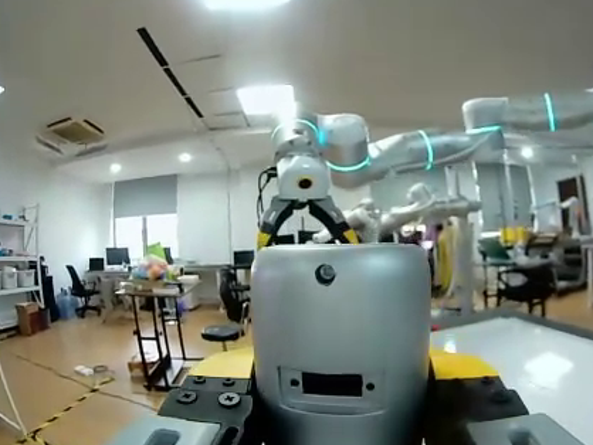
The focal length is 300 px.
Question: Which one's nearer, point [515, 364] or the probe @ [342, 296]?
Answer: probe @ [342, 296]

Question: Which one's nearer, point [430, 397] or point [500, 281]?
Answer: point [430, 397]

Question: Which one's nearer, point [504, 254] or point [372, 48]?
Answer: point [504, 254]

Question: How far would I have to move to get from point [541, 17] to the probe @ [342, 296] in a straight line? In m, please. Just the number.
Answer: 2.85

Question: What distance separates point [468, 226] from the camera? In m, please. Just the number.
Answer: 2.08

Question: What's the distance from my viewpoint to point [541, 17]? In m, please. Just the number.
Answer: 1.37

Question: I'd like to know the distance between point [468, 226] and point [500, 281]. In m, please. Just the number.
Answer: 0.78

